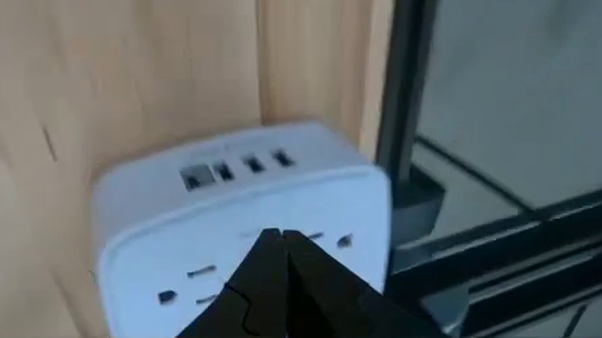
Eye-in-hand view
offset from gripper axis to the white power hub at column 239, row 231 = left by 1 centimeter, then down by 2 centimeters
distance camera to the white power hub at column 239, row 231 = 16 centimeters
